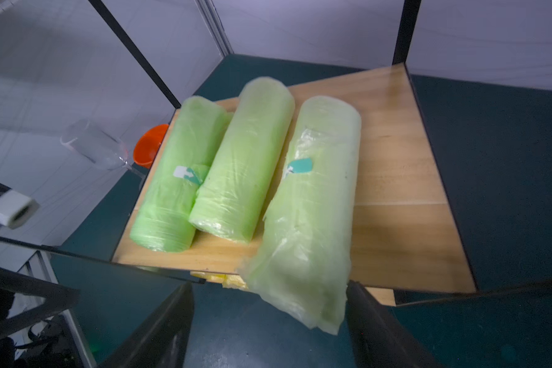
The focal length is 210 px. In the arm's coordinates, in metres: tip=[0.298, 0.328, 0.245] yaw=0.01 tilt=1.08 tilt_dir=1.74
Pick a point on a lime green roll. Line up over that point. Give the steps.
Lime green roll: at (297, 272)
Spot straight below the gripper: (275, 303)
Offset right in the picture: about 0.014 m
Offset up in the picture: about 0.014 m
Picture right, in the arm's axes = (cos(yaw), sin(yaw)) = (cos(0.01), sin(0.01)) = (1.000, 0.010)
Picture up, in the arm's axes = (-sin(yaw), cos(yaw)) = (-0.010, 1.000)
Move = offset right * picture right + offset up * picture up = 0.014 * (1.000, 0.010) + 0.014 * (-0.010, 1.000) = (0.014, 0.014) m
Goal = tip + move = (0.298, 0.328) + (0.014, 0.014) = (0.312, 0.342) m
Length of the move = sqrt(0.014^2 + 0.014^2) = 0.01980 m
Lined up before moving (within 0.02 m)? 0.01980 < 0.02, so yes
